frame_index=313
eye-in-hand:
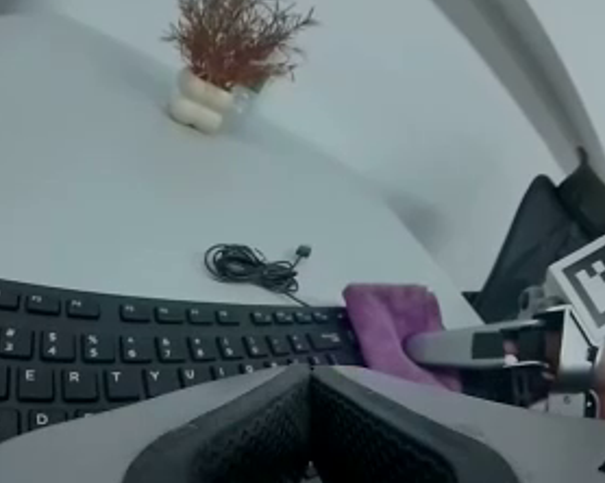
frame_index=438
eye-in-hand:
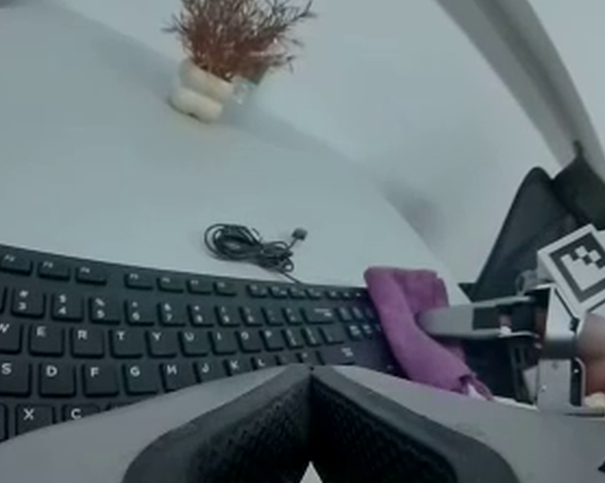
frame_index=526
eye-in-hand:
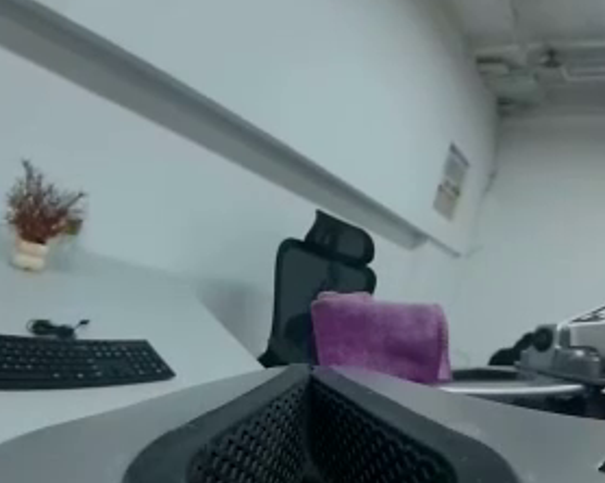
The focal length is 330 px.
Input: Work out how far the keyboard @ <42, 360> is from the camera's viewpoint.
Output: Around 437mm.
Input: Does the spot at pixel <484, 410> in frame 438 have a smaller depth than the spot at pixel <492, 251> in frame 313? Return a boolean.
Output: True
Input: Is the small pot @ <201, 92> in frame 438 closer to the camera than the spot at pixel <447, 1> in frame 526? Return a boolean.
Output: True
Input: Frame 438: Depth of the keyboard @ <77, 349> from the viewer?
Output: Around 131mm.
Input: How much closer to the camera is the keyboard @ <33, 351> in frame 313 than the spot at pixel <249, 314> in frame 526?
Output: 1547mm.
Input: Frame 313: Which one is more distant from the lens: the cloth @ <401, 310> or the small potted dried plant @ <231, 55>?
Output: The small potted dried plant.
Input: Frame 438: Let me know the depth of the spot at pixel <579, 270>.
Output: Around 233mm.
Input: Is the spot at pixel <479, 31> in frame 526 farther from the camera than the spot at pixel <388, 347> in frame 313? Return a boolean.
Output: True
